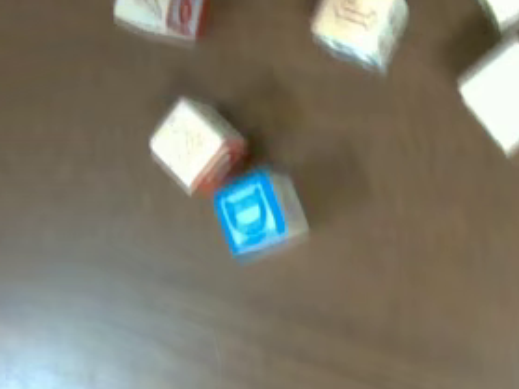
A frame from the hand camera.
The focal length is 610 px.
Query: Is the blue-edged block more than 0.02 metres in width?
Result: yes
